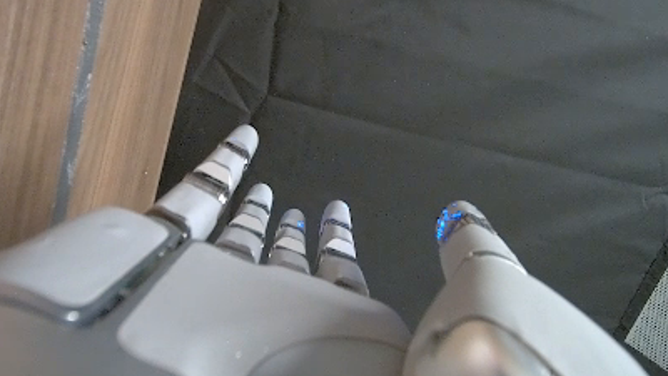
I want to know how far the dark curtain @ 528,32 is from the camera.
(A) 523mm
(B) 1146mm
A

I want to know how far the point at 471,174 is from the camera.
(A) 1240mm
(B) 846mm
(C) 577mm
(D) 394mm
C

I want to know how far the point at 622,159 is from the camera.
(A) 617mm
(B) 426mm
A

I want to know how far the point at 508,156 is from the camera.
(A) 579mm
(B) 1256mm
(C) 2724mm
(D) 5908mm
A

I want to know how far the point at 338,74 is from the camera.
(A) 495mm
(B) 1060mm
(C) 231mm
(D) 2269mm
A

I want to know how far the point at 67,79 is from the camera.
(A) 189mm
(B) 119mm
A

